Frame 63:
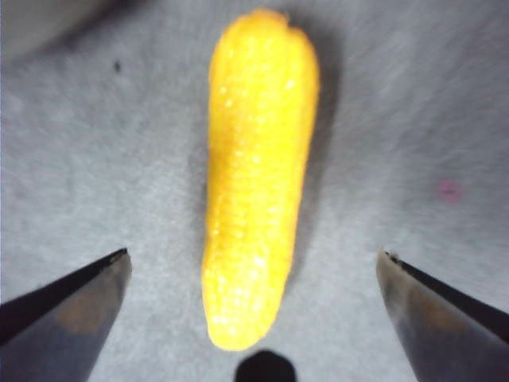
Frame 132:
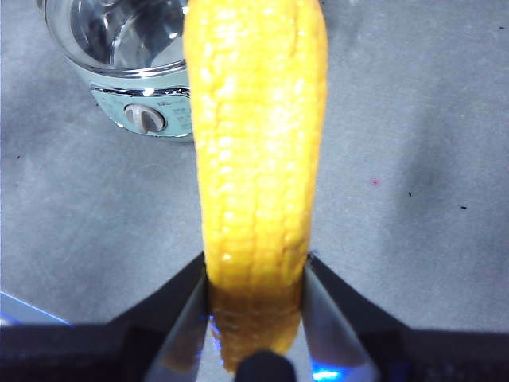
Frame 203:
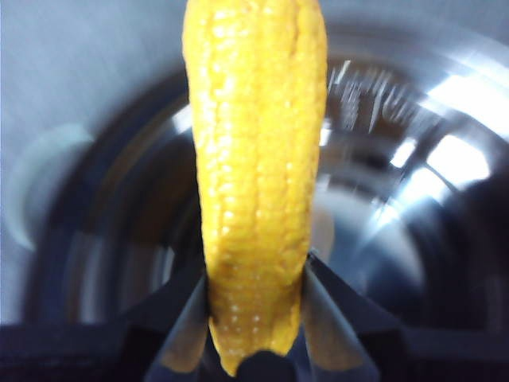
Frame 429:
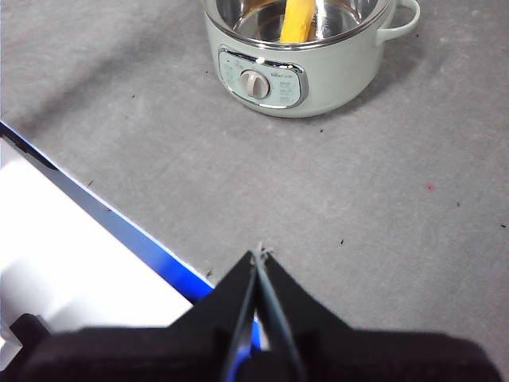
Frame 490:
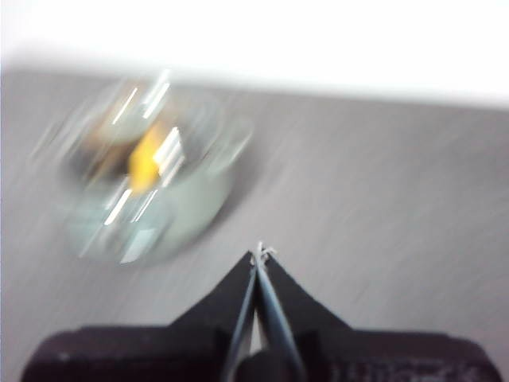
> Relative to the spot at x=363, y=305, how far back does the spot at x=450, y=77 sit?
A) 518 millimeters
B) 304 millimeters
B
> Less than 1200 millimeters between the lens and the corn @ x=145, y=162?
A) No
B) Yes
B
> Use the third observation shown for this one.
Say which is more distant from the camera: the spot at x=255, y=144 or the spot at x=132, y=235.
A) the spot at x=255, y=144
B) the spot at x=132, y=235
B
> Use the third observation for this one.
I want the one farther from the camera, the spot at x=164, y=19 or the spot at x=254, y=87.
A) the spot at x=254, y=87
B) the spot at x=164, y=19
B
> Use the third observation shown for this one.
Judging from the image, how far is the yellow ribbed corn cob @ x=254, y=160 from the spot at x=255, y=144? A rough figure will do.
4 millimeters
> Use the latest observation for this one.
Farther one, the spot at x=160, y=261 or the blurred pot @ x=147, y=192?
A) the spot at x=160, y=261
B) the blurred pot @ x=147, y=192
A
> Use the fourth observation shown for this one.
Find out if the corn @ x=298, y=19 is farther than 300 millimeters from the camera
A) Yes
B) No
A
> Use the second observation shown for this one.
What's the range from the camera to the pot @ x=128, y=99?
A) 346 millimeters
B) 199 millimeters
A
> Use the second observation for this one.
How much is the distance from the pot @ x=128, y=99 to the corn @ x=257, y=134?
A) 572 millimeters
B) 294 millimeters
B
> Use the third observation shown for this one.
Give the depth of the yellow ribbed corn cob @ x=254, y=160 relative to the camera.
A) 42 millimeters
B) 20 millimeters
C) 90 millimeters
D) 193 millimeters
C
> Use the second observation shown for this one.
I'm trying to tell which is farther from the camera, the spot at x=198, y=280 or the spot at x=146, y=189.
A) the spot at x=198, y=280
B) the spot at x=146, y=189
B
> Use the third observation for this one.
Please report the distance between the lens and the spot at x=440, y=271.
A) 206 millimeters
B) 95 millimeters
A
